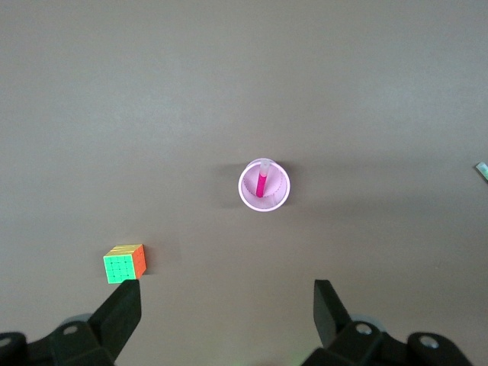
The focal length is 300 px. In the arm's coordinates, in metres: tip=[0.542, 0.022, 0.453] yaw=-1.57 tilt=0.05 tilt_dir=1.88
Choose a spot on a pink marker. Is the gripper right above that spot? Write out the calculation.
Pink marker: pixel (261, 184)
Where the gripper would land: (252, 194)
Gap right in the image: about 0.017 m
Gap up in the image: about 0.023 m
Image right, in the arm's axes = (cos(yaw), sin(yaw)) = (cos(-1.57), sin(-1.57)) = (0.001, -1.000)
Image up, in the arm's axes = (-sin(yaw), cos(yaw)) = (1.000, 0.001)
Move = gap right * image right + gap up * image up = 0.017 * (0.001, -1.000) + 0.023 * (1.000, 0.001) = (0.023, -0.017) m
Target = tip + move = (0.542, 0.022) + (0.023, -0.017) = (0.565, 0.005) m
Length of the move = sqrt(0.023^2 + (-0.017)^2) = 0.029 m
Lined up (within 0.02 m)? 0.029 >= 0.02, so no
